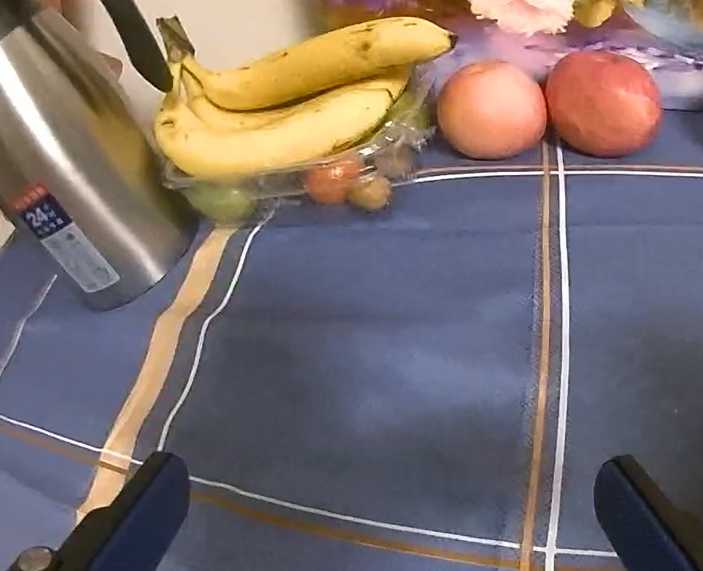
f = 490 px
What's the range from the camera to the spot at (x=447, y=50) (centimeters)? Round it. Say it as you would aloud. twenty-seven centimetres
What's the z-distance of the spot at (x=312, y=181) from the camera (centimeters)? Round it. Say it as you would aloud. thirty-two centimetres
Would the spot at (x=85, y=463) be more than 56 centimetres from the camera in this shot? no
